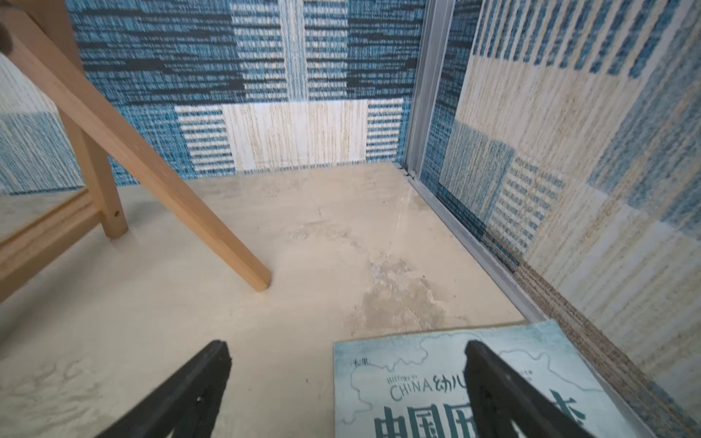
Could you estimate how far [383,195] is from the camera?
1.316ft

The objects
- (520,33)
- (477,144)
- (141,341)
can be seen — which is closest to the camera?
(141,341)

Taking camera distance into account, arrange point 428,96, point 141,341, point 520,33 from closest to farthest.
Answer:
point 141,341, point 520,33, point 428,96

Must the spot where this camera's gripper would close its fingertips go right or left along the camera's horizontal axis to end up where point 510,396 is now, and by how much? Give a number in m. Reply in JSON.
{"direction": "right", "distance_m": 0.046}

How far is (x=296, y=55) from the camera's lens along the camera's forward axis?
1.322ft

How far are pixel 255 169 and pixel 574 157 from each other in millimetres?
468

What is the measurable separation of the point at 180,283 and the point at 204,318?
0.057m

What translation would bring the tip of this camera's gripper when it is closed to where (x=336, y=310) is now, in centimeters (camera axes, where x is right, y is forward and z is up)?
(-1.0, 14.2, -3.3)

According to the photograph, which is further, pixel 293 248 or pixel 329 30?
pixel 329 30

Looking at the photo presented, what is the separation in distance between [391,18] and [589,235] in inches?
15.67

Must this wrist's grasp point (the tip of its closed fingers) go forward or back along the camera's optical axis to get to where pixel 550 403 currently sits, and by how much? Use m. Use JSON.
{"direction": "back", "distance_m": 0.030}

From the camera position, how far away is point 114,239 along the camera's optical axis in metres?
0.306

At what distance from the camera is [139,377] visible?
0.617 feet

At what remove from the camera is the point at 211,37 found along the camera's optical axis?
36.7 centimetres

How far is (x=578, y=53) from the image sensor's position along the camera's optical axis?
226mm

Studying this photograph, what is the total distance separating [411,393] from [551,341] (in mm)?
123

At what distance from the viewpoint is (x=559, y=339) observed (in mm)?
199

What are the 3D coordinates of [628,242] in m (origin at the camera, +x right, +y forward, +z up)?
(0.231, 0.201, -0.019)

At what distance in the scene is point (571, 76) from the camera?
232 millimetres

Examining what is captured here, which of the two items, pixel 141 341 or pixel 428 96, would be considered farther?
pixel 428 96

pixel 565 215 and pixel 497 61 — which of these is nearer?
pixel 565 215

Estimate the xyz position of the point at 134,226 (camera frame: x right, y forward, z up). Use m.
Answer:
(-0.282, 0.327, -0.012)

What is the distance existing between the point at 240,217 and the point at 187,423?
29.6 centimetres

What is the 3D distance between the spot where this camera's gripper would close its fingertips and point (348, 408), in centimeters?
10.9

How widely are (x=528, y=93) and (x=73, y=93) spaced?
389 millimetres

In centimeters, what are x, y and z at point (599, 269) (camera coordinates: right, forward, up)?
(22.9, 22.2, -4.5)

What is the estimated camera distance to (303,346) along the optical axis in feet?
0.687
